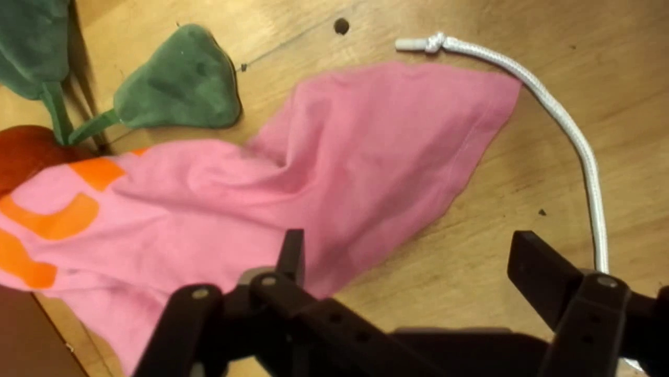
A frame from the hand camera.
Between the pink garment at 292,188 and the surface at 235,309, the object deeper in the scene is the pink garment at 292,188.
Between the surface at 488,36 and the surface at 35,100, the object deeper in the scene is the surface at 35,100.
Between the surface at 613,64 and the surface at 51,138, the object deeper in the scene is the surface at 51,138.
